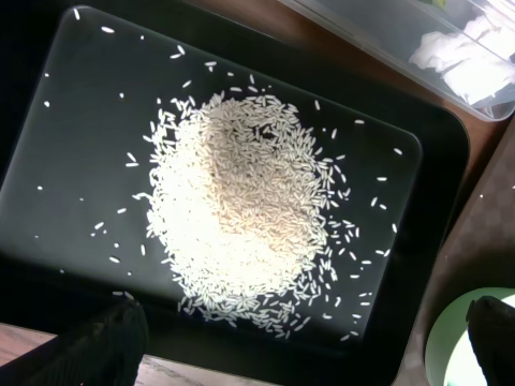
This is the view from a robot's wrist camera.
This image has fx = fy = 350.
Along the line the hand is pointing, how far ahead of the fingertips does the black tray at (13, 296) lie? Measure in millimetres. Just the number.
80
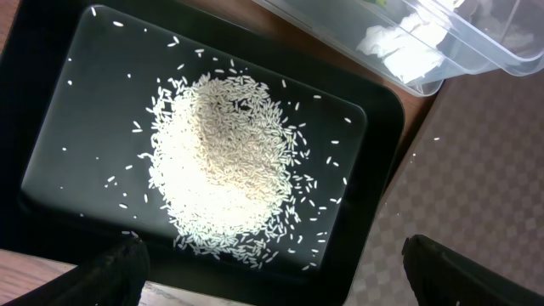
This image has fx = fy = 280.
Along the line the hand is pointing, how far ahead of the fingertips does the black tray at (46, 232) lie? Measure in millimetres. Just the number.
83
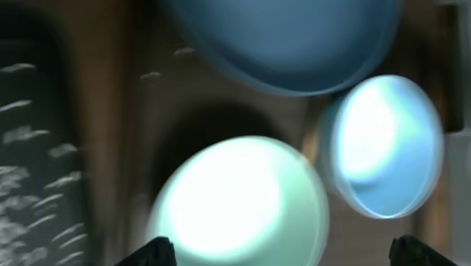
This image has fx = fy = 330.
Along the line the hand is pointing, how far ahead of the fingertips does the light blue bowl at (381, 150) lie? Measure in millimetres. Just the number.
219
